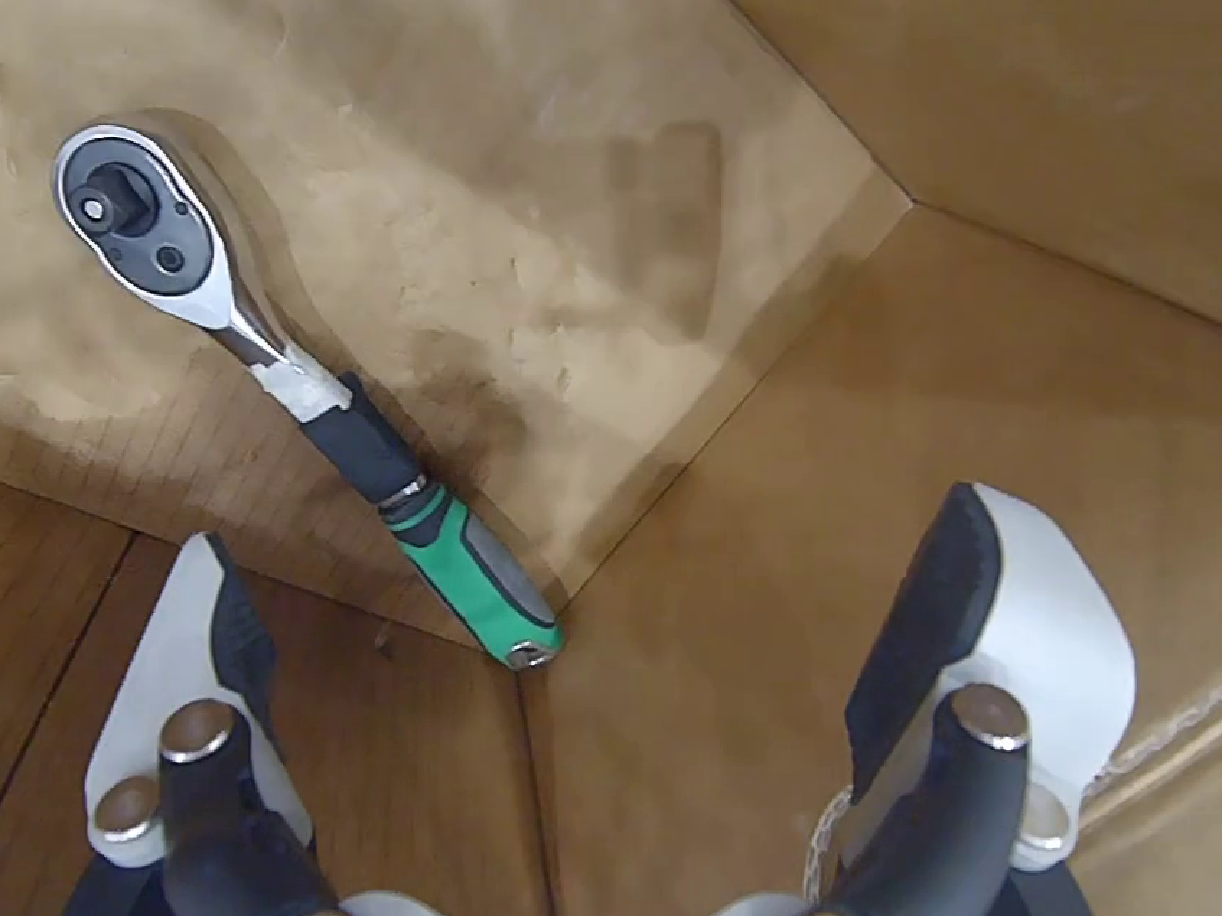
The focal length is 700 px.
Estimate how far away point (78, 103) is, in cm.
15.4
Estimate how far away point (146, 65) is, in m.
0.152
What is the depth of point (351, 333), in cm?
19.9
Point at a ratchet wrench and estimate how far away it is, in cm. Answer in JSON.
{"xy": [150, 209], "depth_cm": 15.1}
